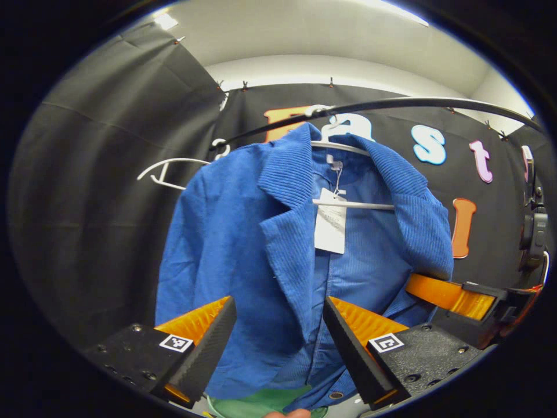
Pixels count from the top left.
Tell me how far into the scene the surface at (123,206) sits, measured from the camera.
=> 20 in.
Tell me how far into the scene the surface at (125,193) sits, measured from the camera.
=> 20 in.
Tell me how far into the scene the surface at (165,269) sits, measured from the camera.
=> 9 in.
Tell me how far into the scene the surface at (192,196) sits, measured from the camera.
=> 10 in.
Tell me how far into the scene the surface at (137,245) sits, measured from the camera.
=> 23 in.
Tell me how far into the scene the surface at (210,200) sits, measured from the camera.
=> 10 in.
